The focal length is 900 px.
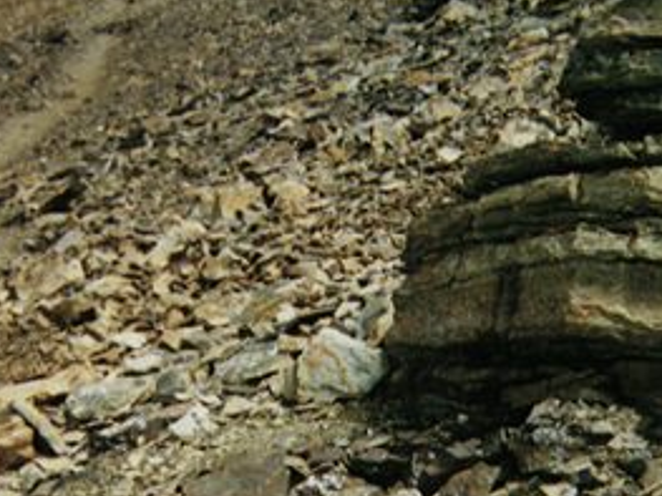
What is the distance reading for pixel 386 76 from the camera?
17.8 m

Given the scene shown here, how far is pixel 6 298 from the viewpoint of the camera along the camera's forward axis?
530 inches

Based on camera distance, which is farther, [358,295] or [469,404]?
[358,295]

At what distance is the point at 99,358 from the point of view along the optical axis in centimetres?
1145

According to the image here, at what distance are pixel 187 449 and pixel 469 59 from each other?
1063cm

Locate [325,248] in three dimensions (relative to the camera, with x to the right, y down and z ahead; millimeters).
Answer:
(-78, -2, 12420)

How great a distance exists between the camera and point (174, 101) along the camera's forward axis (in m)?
21.2

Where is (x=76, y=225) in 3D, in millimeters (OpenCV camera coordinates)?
(-4530, -405, 15836)

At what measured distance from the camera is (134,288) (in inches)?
502

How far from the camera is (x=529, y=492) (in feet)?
22.6

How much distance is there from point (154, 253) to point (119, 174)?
468cm

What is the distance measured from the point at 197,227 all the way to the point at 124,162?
483cm

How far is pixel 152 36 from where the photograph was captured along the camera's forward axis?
89.6 ft

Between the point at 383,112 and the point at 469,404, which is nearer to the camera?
the point at 469,404

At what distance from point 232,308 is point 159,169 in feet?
20.7

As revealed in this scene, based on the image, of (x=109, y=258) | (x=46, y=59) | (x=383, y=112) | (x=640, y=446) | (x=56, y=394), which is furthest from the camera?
(x=46, y=59)

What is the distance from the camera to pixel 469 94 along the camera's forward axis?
1532cm

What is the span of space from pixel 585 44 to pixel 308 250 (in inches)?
177

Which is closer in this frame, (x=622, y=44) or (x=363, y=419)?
(x=363, y=419)

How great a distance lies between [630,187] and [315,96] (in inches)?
441

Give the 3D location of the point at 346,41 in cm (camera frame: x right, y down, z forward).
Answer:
(34, -487, 2122)

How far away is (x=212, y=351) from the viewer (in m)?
10.7

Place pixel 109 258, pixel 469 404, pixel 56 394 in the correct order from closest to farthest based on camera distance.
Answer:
pixel 469 404 < pixel 56 394 < pixel 109 258
